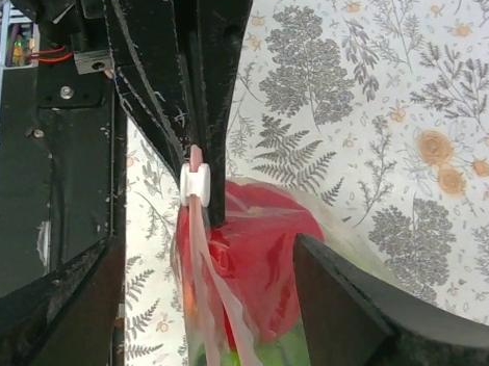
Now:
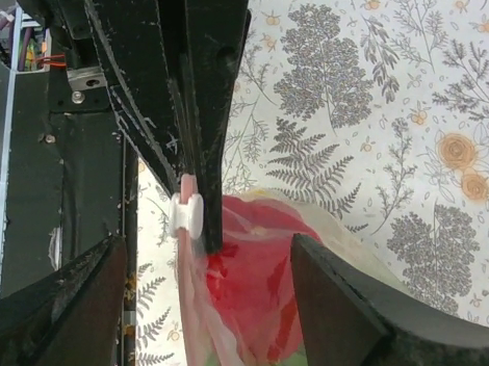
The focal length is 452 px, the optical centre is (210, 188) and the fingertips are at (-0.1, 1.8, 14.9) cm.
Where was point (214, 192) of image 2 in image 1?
[218, 165]
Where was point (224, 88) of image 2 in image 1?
[229, 65]
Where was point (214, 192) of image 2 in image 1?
[218, 166]
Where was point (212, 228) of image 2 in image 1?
[215, 201]
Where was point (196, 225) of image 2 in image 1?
[205, 193]
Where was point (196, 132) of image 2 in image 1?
[202, 106]
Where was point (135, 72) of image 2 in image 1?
[148, 46]
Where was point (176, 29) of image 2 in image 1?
[187, 7]
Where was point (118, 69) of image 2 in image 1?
[131, 43]
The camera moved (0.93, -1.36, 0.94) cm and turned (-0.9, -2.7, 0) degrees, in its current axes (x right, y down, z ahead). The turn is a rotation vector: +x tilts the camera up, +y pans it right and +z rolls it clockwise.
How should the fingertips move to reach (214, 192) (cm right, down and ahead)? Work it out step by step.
Match in image 1: (218, 165)
Lens distortion: small
With the camera's turn undone = (218, 165) rotated by (0.9, 2.7, 0) degrees = (239, 158)
Shift in y = 158 - 192 = -34 px
Pixels from centre = 158 - 188 = -30 px
Depth = (focal length * move down - pixels from centre * move ahead) / shift = (452 * (-1.36) - (-30) * 0.94) / (-34) = (-614.72 - (-28.2)) / (-34) = -586.52 / (-34) = 17.3 cm
Right of the camera = (x - centre x) * depth / focal length = (214 - 210) * 17.3 / 452 = 0.2 cm
Down from the camera = (y - centre y) * depth / focal length = (192 - 188) * 17.3 / 452 = 0.2 cm
Offset = (right, down, depth) - fingertips = (0.2, 0.2, 17.3) - (-0.1, 1.8, 14.9) = (0.3, -1.6, 2.4) cm
Between the fingers? no
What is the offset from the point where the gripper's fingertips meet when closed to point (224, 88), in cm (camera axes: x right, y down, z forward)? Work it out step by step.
Match in image 1: (229, 65)
Lens distortion: small
With the camera's turn undone = (229, 65) rotated by (0.9, 2.7, 0) degrees = (251, 57)
Shift in y = 57 - 88 = -31 px
Pixels from centre = 57 - 188 = -131 px
Depth = (focal length * move down - pixels from centre * move ahead) / shift = (452 * (-1.36) - (-131) * 0.94) / (-31) = (-614.72 - (-123.14)) / (-31) = -491.58 / (-31) = 15.9 cm
Right of the camera = (x - centre x) * depth / focal length = (224 - 210) * 15.9 / 452 = 0.5 cm
Down from the camera = (y - centre y) * depth / focal length = (88 - 188) * 15.9 / 452 = -3.5 cm
Offset = (right, down, depth) - fingertips = (0.5, -3.5, 15.9) - (-0.1, 1.8, 14.9) = (0.6, -5.3, 1.0) cm
Between the fingers? no
